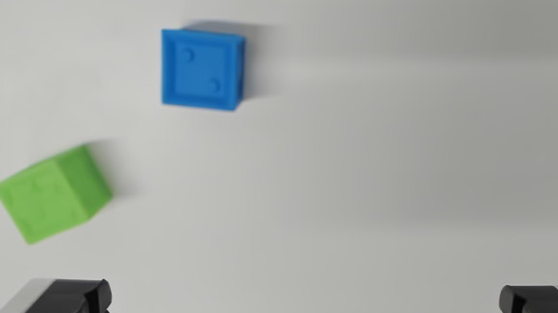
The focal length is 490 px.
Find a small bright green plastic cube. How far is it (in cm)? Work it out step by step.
Location: (54, 195)
Edges: (39, 162), (71, 226)
Apparent size = sqrt((71 - 39)^2 + (226 - 162)^2) = 72 px
Physical size: about 5.5 cm
Depth = focal length * physical size / apparent size = 490 * 5.5 / 72 = 37.4 cm
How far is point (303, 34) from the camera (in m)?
0.399
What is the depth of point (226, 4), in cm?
39.2
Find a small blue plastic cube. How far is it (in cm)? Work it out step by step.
Location: (202, 60)
Edges: (201, 107), (204, 32)
Apparent size = sqrt((204 - 201)^2 + (107 - 32)^2) = 75 px
Physical size: about 5.4 cm
Depth = focal length * physical size / apparent size = 490 * 5.4 / 75 = 35.3 cm
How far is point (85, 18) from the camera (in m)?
0.393
